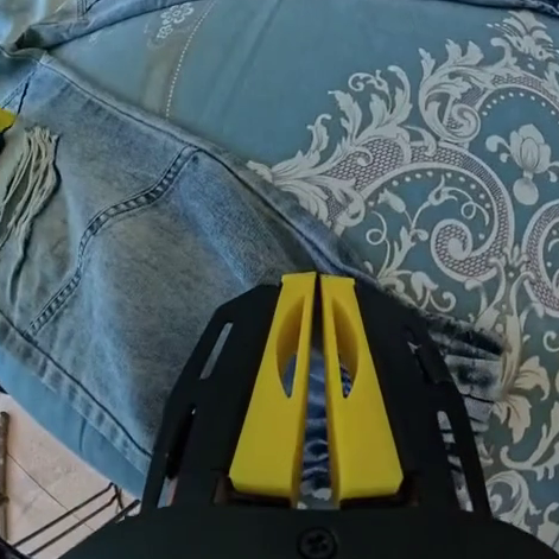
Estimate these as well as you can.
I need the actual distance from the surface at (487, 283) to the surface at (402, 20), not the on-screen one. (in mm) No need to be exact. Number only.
232
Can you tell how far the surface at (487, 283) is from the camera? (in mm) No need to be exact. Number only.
185
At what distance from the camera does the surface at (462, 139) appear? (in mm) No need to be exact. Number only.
200
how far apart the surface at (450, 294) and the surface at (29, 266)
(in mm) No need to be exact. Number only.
347
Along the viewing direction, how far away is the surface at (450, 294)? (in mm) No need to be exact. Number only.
190
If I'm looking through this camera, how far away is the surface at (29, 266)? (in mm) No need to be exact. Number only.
262
